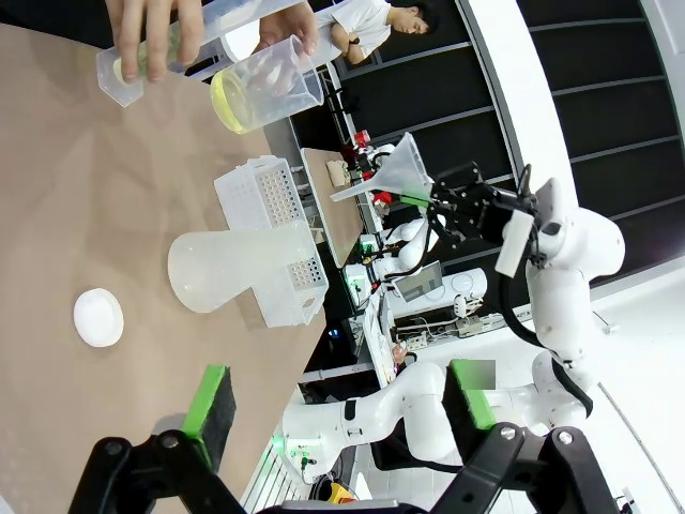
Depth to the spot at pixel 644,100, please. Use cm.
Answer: ~341.9 centimetres
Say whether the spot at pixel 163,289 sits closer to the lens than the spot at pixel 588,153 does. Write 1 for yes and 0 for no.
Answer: 1
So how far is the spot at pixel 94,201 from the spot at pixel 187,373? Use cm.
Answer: ~21.8 centimetres
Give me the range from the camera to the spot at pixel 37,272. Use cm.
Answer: ~24.7 centimetres
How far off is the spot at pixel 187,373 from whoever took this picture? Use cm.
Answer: ~41.5 centimetres
